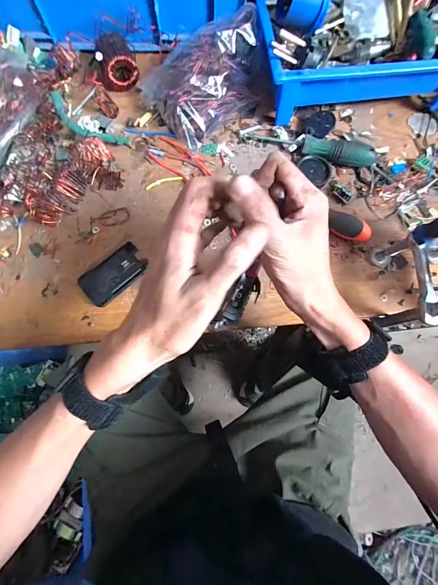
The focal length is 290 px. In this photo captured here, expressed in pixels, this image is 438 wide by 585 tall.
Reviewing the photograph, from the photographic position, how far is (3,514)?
222mm

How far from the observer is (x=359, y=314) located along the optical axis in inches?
16.50

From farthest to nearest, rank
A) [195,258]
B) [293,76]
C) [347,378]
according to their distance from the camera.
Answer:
[293,76] > [347,378] > [195,258]

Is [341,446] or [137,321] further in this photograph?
[341,446]

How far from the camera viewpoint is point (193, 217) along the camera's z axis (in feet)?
0.657

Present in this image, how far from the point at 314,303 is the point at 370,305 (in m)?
0.220

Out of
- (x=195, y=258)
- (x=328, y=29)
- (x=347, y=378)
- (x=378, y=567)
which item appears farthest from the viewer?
(x=378, y=567)

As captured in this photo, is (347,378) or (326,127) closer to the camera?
(347,378)

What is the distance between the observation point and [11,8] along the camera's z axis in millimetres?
458

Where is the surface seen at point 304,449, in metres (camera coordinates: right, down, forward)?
(0.143, 0.262, 0.486)

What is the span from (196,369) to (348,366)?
831 millimetres

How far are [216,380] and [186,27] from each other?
93.3 cm

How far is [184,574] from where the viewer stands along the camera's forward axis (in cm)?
32.5

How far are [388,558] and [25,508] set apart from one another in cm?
119.9

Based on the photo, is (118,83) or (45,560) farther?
(45,560)

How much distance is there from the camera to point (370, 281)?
0.417 m

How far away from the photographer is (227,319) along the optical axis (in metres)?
0.347

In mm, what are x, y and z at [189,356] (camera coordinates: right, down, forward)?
(-104, 228, 1035)

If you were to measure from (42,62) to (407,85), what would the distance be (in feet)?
1.955

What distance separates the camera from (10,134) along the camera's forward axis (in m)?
0.423

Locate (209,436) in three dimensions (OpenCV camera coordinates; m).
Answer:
(-0.017, 0.249, 0.504)

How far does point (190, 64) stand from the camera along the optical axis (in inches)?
16.64

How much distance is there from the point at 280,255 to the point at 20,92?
474 millimetres
